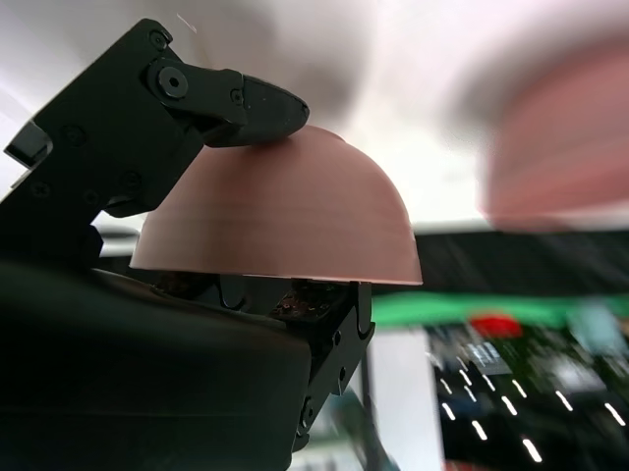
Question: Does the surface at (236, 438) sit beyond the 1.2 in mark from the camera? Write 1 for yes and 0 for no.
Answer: 1

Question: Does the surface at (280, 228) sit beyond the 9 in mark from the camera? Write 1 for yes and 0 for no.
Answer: 0

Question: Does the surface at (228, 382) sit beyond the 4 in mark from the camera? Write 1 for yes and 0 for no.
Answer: 0

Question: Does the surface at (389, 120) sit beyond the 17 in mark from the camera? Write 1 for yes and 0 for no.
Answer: 0

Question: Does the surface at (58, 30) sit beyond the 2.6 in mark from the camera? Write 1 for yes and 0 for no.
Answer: 1

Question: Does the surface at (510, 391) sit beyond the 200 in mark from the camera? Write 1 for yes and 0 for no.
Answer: 0

